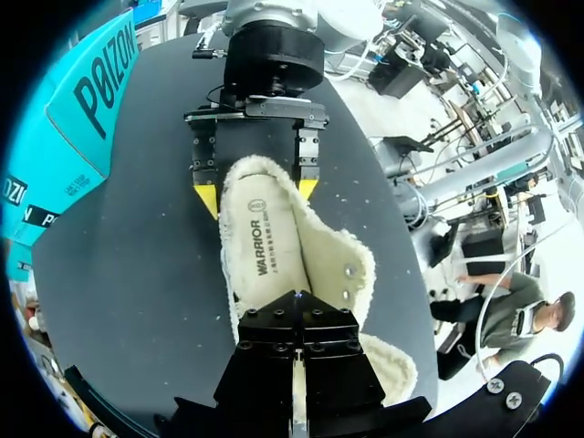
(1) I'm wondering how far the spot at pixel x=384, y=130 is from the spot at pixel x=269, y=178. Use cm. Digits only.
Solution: 176.7
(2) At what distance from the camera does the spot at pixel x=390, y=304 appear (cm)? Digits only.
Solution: 24.0
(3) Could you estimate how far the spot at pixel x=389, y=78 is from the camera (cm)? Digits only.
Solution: 136.6
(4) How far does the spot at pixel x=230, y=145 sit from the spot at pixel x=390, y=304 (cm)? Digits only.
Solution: 30.4
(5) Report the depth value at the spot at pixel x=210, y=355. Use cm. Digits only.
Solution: 15.5
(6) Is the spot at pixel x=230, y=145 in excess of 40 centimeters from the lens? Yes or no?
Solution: No
